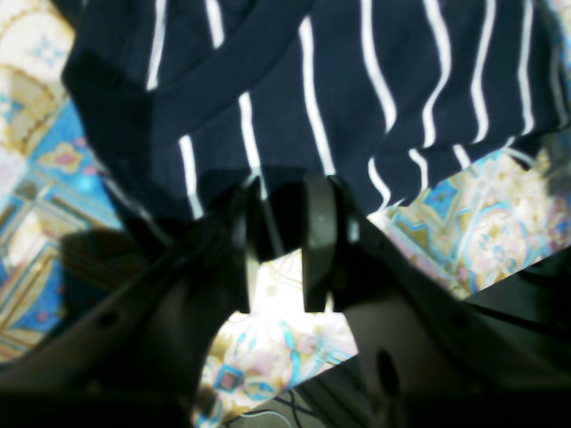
foreground pick, the surface at (458,155) vs the surface at (284,374): the surface at (284,374)
the surface at (245,158) range from camera: 16 centimeters
the surface at (203,233) camera distance: 9 centimeters
